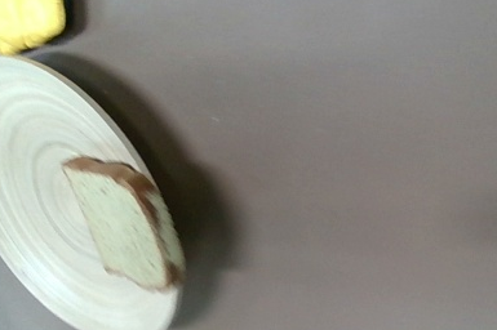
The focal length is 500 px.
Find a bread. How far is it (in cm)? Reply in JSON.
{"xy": [123, 205], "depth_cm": 38.3}
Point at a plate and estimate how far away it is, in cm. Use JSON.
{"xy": [22, 120], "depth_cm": 46.0}
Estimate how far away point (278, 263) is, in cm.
41.4
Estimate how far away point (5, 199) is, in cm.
53.1
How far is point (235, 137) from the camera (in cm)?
37.4
